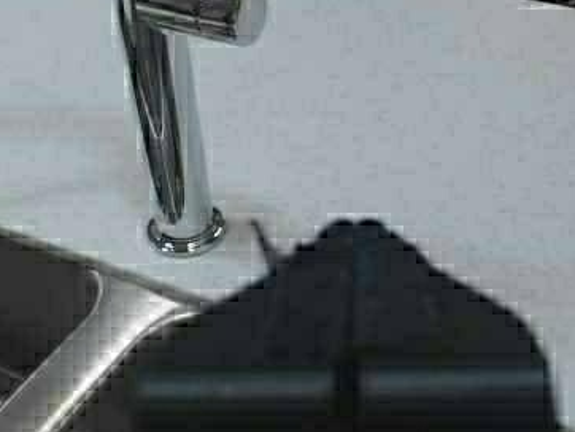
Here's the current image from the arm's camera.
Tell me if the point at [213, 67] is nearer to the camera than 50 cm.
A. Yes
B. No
B
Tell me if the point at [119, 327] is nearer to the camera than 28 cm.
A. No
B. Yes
A
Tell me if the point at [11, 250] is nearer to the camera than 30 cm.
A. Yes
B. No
B
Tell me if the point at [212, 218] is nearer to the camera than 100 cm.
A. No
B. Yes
B
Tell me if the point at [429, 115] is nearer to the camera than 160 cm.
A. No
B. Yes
B
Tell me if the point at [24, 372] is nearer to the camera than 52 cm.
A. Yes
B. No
B
